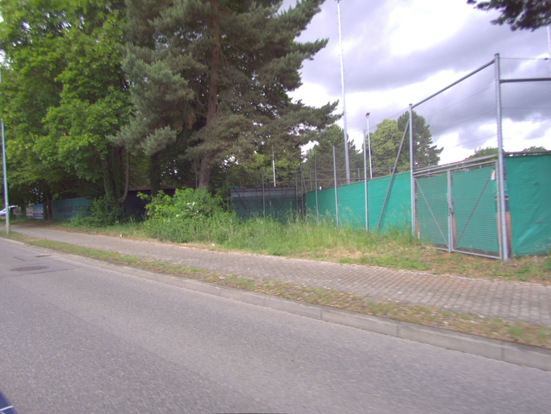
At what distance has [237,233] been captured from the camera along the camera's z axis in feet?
42.5

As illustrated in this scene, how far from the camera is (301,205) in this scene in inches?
892

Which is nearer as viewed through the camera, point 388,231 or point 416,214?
point 416,214

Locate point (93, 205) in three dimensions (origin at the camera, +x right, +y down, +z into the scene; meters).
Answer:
(-11.39, -0.07, 20.73)

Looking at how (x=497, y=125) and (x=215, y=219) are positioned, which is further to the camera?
(x=215, y=219)

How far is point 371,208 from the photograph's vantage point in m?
12.9

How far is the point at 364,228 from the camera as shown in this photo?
39.5 ft

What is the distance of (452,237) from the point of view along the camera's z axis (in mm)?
8640

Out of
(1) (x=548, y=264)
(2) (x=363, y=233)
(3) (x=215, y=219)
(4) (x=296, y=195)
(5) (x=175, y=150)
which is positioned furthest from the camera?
(4) (x=296, y=195)

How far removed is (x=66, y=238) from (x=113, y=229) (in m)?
2.40

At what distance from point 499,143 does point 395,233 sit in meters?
4.19

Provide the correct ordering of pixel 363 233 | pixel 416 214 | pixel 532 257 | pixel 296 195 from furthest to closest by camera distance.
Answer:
pixel 296 195
pixel 363 233
pixel 416 214
pixel 532 257

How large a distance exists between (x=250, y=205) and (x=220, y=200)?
663 centimetres

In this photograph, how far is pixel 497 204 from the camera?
24.2 ft

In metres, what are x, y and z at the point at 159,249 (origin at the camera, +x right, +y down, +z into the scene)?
(-3.73, 1.33, 10.84)

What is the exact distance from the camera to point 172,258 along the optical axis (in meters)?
9.12

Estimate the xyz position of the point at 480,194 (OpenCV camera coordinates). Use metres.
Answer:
(4.40, -0.27, 7.76)

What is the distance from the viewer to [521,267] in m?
6.34

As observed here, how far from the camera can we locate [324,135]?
1504cm

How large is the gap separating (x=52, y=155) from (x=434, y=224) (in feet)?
55.1

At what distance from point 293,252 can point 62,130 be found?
13201mm

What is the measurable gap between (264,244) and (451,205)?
491 cm

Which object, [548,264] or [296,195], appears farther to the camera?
[296,195]
